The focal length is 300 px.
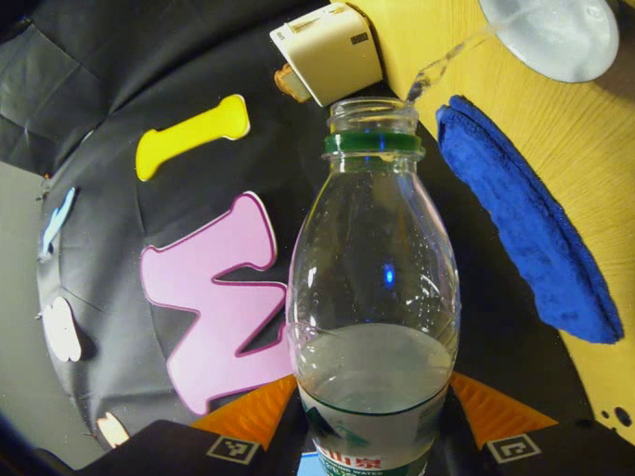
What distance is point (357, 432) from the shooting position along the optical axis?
0.087 meters

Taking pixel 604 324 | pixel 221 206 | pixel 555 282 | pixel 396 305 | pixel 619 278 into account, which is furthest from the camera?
pixel 221 206

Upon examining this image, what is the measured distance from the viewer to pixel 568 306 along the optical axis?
9.85 inches

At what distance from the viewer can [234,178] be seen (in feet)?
1.736

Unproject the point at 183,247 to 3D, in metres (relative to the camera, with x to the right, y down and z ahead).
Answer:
(-0.244, 0.019, 0.505)

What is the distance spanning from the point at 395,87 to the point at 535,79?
383 millimetres

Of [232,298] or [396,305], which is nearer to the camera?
[396,305]

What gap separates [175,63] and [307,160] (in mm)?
618

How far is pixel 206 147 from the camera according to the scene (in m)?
0.576

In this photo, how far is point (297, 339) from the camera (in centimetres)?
9.9

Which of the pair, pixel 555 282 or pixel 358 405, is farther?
pixel 555 282

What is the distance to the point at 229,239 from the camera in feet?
1.589

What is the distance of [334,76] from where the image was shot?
0.493 meters

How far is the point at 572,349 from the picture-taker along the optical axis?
30.8 centimetres

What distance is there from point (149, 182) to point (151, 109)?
0.303 meters

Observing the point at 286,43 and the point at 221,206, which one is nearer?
the point at 286,43

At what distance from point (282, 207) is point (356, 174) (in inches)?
15.88

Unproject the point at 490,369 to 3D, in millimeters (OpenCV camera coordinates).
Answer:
(237, 219, 339)

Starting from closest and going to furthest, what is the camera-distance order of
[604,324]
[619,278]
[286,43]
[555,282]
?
[619,278]
[604,324]
[555,282]
[286,43]

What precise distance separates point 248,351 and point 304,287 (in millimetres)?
384

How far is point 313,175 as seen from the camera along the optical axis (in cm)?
49.4

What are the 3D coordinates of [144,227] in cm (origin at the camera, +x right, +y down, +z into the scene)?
(-36.6, -2.3, 55.4)

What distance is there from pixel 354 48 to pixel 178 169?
0.436 meters
